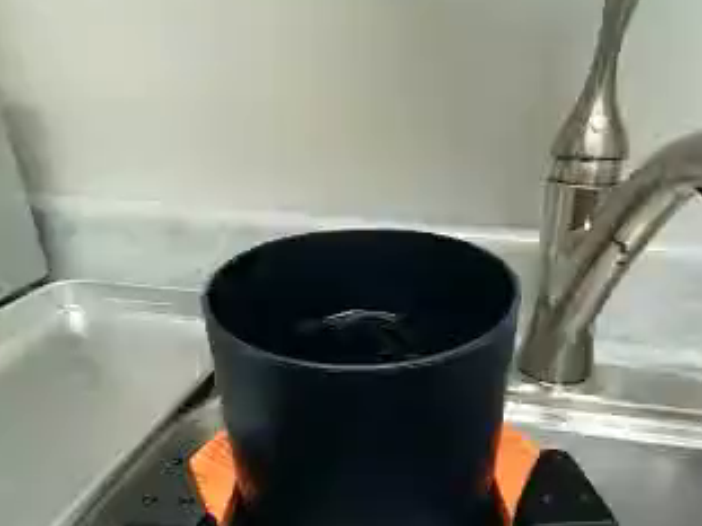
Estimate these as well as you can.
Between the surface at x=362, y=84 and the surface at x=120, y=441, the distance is 33.9 centimeters.
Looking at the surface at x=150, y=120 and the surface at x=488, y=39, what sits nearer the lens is the surface at x=488, y=39.
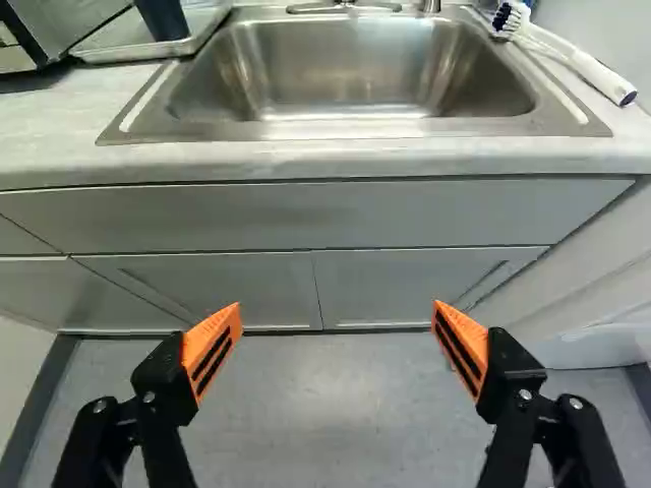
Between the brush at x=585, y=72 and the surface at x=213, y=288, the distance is 83.3 centimeters.
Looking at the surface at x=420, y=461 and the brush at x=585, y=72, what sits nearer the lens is the brush at x=585, y=72.
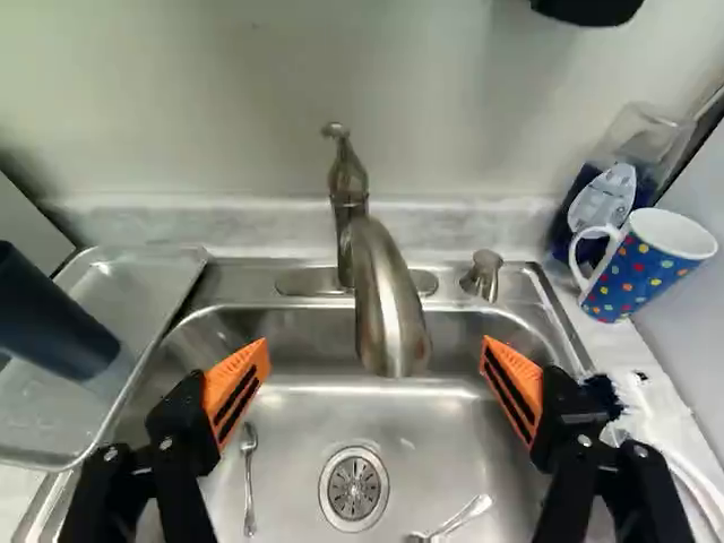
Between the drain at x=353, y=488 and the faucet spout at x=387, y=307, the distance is 42.4 centimeters.
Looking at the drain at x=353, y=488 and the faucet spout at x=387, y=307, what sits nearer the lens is the faucet spout.
